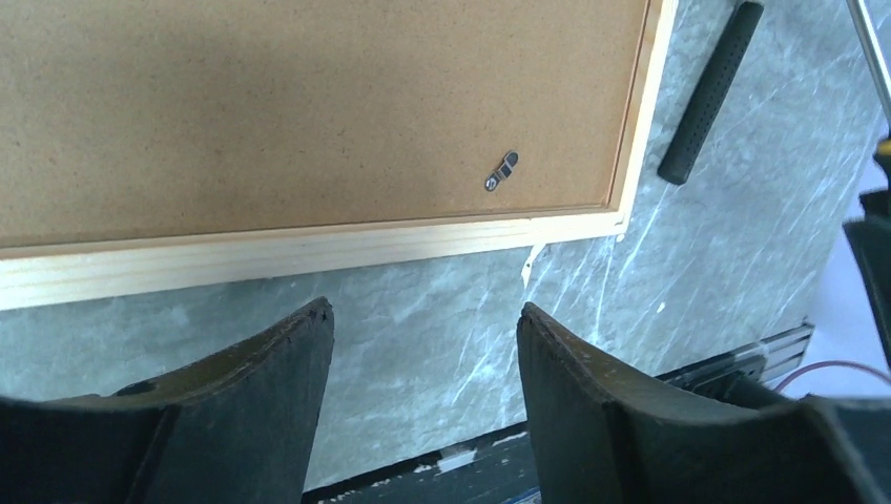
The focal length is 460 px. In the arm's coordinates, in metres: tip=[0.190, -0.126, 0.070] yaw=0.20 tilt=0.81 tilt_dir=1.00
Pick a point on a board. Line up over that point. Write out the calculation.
Board: pixel (249, 141)
Spot straight below the gripper: (360, 265)
Gap right in the picture ~ -0.036 m
Gap up in the picture ~ 0.051 m
Picture right, in the arm's axes = (cos(yaw), sin(yaw)) = (cos(0.20), sin(0.20)) = (0.980, 0.199)
Picture up, in the arm's axes = (-sin(yaw), cos(yaw)) = (-0.199, 0.980)
Move = gap right * picture right + gap up * picture up = -0.036 * (0.980, 0.199) + 0.051 * (-0.199, 0.980) = (-0.045, 0.043) m
Target = tip + move = (0.190, -0.126) + (-0.045, 0.043) = (0.145, -0.083) m
Length of the move = sqrt((-0.045)**2 + 0.043**2) = 0.062 m
Already lined up (within 0.02 m)? 0.062 >= 0.02, so no
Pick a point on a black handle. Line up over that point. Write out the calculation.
Black handle: pixel (706, 100)
Spot straight below the gripper: (360, 265)
Gap right in the picture ~ 0.254 m
Gap up in the picture ~ 0.066 m
Picture right, in the arm's axes = (cos(yaw), sin(yaw)) = (cos(0.20), sin(0.20)) = (0.980, 0.199)
Picture up, in the arm's axes = (-sin(yaw), cos(yaw)) = (-0.199, 0.980)
Move = gap right * picture right + gap up * picture up = 0.254 * (0.980, 0.199) + 0.066 * (-0.199, 0.980) = (0.236, 0.115) m
Target = tip + move = (0.190, -0.126) + (0.236, 0.115) = (0.426, -0.011) m
Length of the move = sqrt(0.236**2 + 0.115**2) = 0.263 m
Already lined up (within 0.02 m)? 0.263 >= 0.02, so no
